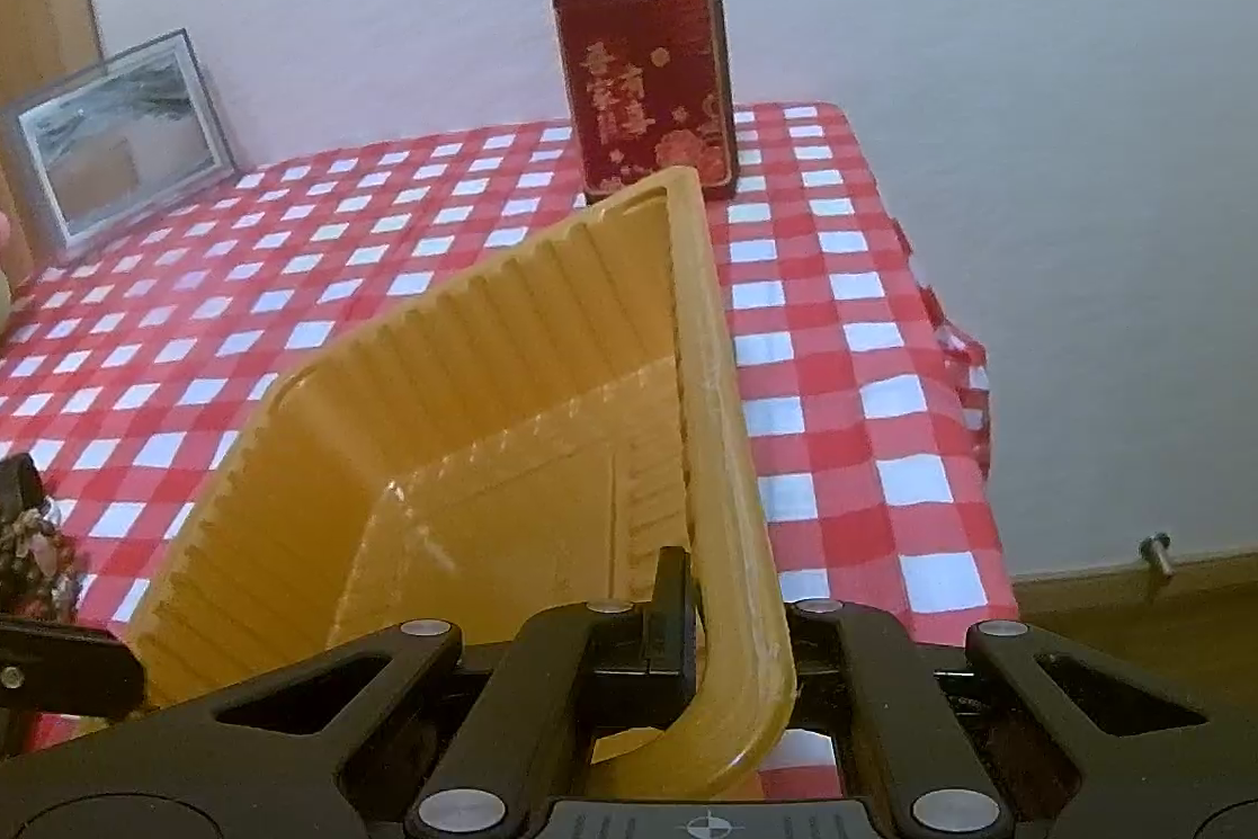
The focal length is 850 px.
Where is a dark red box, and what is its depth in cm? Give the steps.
Position in the image: (643, 46)
Edges: (567, 92), (728, 74)
Size in the image = sqrt((728 - 567)**2 + (92 - 74)**2) = 162 px
True size ~ 10.7 cm
Distance from the camera = focal length * true size / size in the image = 850 * 10.7 / 162 = 56.1 cm
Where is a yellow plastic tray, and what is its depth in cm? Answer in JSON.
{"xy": [493, 453], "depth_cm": 31.1}
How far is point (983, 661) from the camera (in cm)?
8.5
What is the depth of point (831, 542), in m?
0.301
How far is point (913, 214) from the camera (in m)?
0.820
